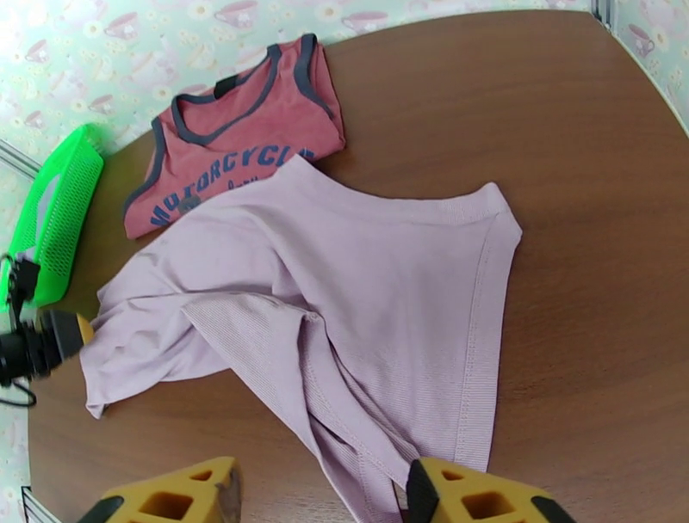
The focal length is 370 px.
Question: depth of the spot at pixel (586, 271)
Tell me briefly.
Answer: Looking through the camera, the spot at pixel (586, 271) is about 8.9 in away.

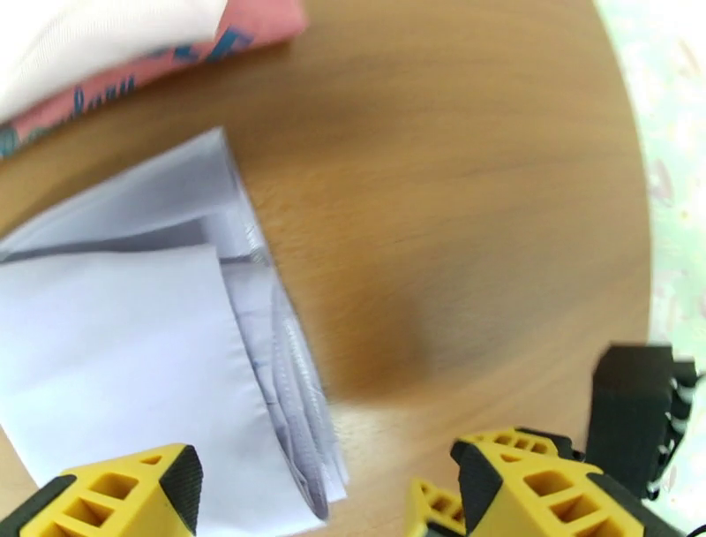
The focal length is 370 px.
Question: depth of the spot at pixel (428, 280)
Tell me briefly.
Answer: Looking through the camera, the spot at pixel (428, 280) is about 9.0 in away.

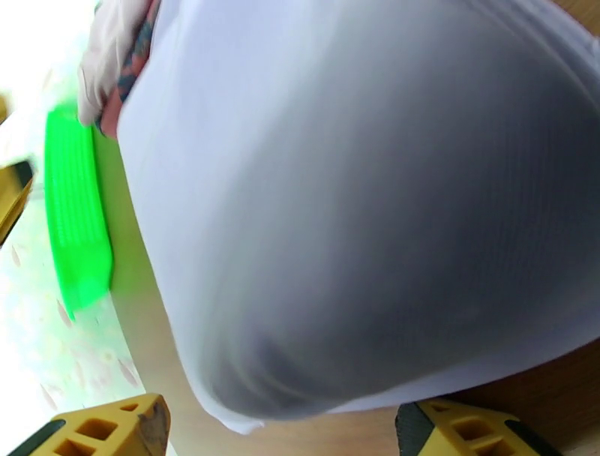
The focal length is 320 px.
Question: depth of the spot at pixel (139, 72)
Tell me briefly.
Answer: Looking through the camera, the spot at pixel (139, 72) is about 8.5 in away.

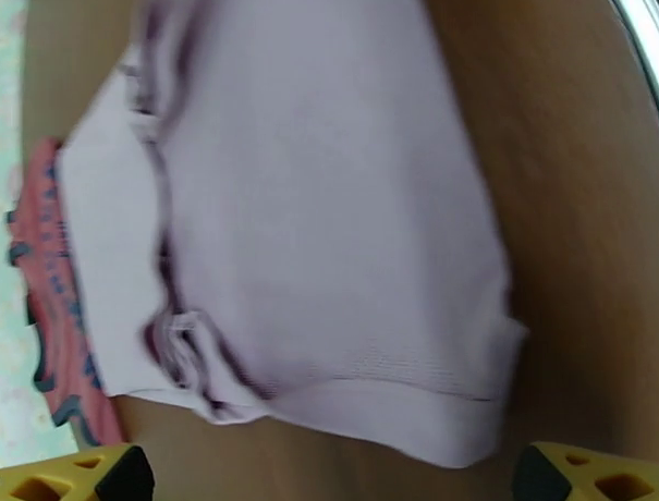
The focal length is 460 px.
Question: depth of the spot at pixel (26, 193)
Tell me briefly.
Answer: Looking through the camera, the spot at pixel (26, 193) is about 17.0 in away.

